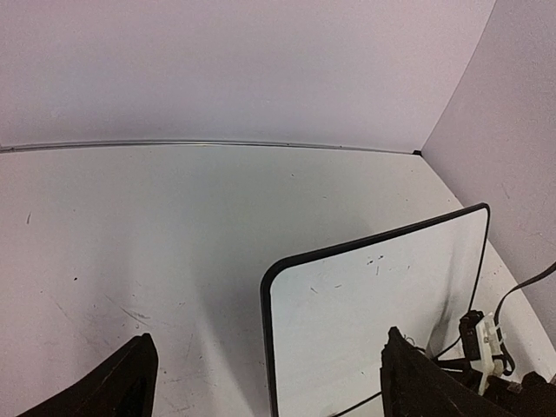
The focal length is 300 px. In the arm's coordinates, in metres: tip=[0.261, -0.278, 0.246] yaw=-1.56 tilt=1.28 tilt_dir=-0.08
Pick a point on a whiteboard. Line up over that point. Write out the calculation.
Whiteboard: at (333, 300)
Spot straight below the gripper: (209, 415)
Gap right in the picture ≈ 0.071 m
Gap up in the picture ≈ 0.072 m
Picture right, in the arm's axes = (cos(yaw), sin(yaw)) = (cos(-1.56), sin(-1.56)) = (0.011, -1.000)
Picture up, in the arm's axes = (-sin(yaw), cos(yaw)) = (1.000, 0.011)
Move = gap right × picture right + gap up × picture up = 0.071 × (0.011, -1.000) + 0.072 × (1.000, 0.011) = (0.073, -0.070) m
Goal = tip + move = (0.261, -0.278) + (0.073, -0.070) = (0.334, -0.348) m
Distance to move = √(0.073² + (-0.070)²) = 0.101 m
Already lined up (within 0.02 m)? 0.101 ≥ 0.02, so no
